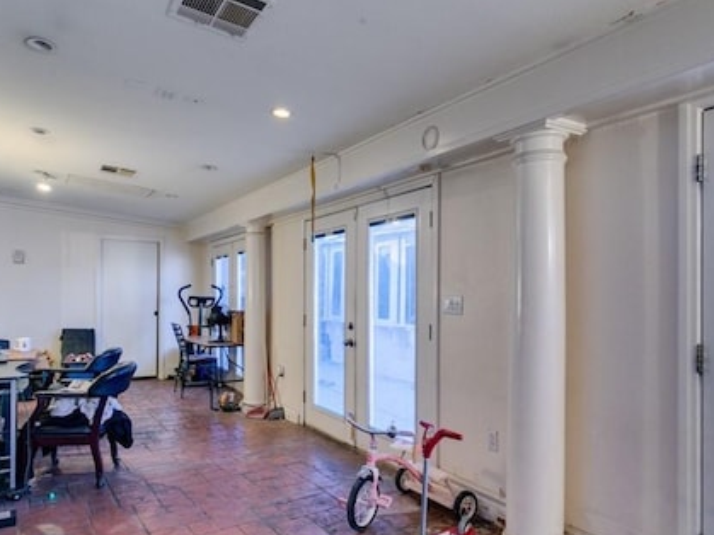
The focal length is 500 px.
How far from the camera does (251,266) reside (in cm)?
570

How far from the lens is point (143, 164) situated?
4413 millimetres

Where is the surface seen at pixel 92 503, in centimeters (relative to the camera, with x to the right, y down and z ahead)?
(-168, 150, 299)

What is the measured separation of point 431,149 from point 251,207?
2.88m

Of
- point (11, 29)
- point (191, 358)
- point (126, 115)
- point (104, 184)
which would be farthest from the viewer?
point (191, 358)

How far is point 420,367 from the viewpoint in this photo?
3.61 meters

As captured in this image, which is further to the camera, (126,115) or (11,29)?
(126,115)

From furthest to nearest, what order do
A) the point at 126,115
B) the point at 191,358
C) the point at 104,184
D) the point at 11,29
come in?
the point at 191,358, the point at 104,184, the point at 126,115, the point at 11,29

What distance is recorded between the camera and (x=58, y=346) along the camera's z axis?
261 inches

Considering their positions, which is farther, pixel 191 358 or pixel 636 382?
pixel 191 358

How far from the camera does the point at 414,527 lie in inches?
114

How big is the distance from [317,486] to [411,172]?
90.3 inches

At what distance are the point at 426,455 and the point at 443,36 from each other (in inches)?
77.3

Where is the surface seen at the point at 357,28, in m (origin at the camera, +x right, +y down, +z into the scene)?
(-0.01, -1.02, 2.19)

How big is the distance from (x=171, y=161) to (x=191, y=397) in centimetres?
324

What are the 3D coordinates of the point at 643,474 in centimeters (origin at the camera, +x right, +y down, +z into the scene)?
(130, 95, 236)

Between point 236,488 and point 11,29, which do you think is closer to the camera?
point 11,29

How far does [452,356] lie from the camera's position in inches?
131

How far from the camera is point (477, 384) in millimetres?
3153

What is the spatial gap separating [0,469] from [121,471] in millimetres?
791

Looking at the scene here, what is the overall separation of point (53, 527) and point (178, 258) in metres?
5.50

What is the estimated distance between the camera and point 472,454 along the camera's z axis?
10.4ft

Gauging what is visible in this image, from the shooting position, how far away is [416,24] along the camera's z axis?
218 cm
